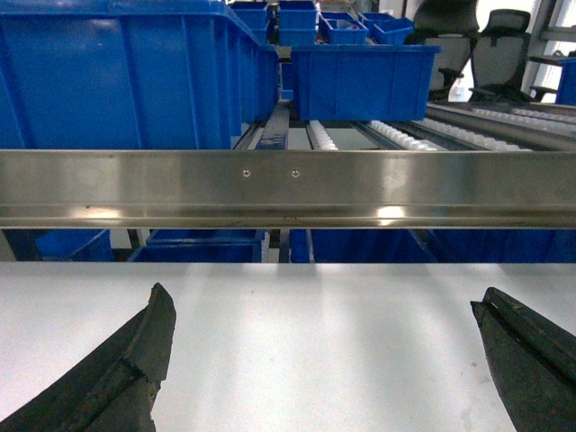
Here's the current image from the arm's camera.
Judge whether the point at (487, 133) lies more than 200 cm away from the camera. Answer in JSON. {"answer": false}
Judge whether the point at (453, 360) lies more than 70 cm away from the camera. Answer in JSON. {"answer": false}
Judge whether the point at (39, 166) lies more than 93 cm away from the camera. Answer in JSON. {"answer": false}
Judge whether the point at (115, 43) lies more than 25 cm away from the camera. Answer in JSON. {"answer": true}
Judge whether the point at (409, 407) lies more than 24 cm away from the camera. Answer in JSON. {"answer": true}
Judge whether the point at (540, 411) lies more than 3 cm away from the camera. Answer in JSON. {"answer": true}
